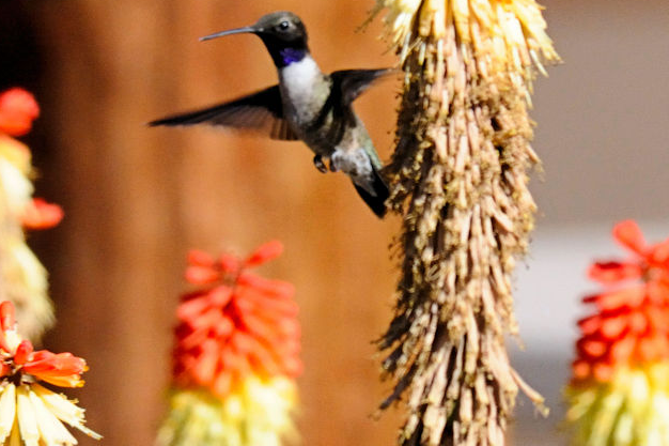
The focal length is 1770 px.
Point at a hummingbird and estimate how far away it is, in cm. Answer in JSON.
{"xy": [302, 106], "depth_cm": 65.9}
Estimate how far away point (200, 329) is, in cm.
61.6
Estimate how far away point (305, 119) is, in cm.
66.6
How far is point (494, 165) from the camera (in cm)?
53.2
